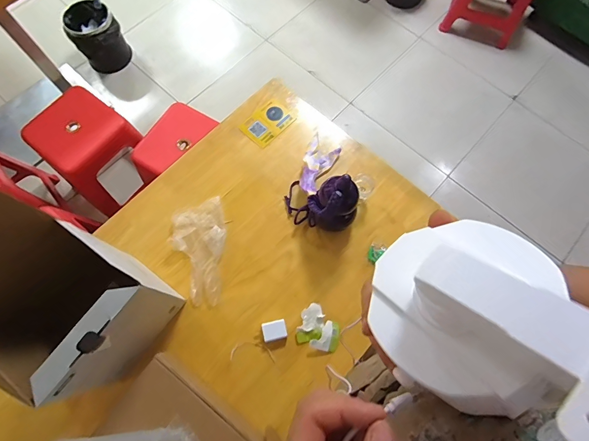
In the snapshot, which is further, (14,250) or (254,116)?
(254,116)

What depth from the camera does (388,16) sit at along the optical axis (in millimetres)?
2127

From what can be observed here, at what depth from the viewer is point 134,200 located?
0.788m

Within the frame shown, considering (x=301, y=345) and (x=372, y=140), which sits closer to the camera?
(x=301, y=345)

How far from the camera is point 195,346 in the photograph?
697mm

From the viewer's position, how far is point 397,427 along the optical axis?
340mm

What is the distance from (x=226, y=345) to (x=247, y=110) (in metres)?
0.565

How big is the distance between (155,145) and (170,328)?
69.6 centimetres

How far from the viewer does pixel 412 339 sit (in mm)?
241

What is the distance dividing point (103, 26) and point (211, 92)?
611mm

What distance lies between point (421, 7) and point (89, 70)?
2.048 m

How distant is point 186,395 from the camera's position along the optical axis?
594 mm

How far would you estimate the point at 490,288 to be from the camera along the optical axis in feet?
0.641

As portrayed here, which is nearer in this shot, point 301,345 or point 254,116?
point 301,345

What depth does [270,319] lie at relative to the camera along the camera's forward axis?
2.361 ft

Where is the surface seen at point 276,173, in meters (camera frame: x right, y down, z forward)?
(-0.043, -0.114, 0.832)

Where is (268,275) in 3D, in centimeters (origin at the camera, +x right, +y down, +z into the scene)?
(-5.4, 11.7, 74.0)

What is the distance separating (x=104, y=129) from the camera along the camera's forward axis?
1.260m

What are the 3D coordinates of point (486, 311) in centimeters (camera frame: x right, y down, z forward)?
(10.2, 4.8, 19.0)

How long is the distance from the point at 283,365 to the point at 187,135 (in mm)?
840

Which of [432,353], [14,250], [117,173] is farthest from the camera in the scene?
[117,173]

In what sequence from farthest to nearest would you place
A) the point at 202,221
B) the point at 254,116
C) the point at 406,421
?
the point at 254,116, the point at 202,221, the point at 406,421

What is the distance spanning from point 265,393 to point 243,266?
24.9 cm
